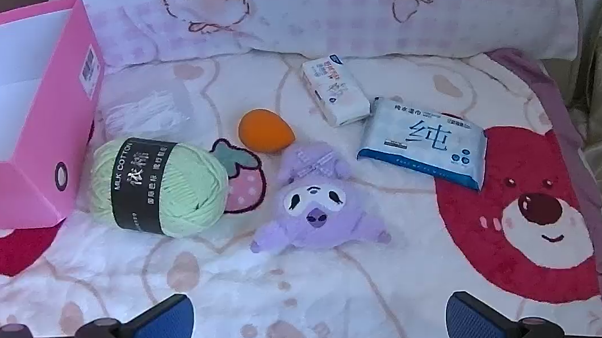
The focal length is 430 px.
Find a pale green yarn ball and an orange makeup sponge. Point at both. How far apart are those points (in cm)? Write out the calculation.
Pale green yarn ball: pixel (159, 187), depth ≈ 29.6 cm
Orange makeup sponge: pixel (264, 131), depth ≈ 37.0 cm
Gap across the image ≈ 8.7 cm
Depth gap = 37.0 - 29.6 = 7.4 cm
Distance = √(gap across the image² + depth gap²) = √(8.7² + 7.4²) = 11.4 cm
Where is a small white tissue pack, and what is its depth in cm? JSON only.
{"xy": [335, 88], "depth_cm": 41.2}
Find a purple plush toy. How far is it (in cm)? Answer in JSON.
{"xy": [316, 207], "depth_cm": 33.1}
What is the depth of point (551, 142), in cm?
41.8
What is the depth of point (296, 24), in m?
0.421
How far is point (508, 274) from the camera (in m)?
0.343
